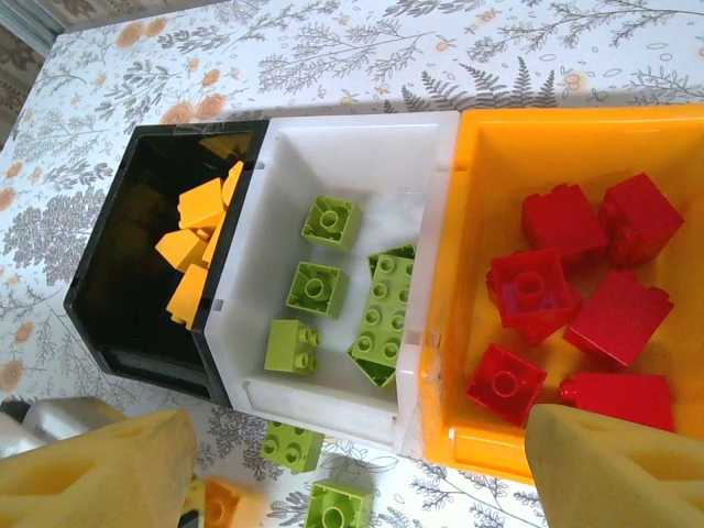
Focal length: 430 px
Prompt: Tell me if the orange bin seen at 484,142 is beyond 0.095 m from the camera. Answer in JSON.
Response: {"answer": true}

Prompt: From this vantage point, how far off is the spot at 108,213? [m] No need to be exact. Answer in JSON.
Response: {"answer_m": 0.30}

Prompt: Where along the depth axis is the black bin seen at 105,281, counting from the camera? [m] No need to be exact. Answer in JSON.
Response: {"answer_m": 0.30}

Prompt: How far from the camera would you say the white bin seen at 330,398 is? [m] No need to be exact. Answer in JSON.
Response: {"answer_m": 0.23}

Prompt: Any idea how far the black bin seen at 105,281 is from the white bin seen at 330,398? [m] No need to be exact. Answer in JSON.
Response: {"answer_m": 0.19}

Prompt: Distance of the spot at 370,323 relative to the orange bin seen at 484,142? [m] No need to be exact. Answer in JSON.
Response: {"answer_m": 0.12}

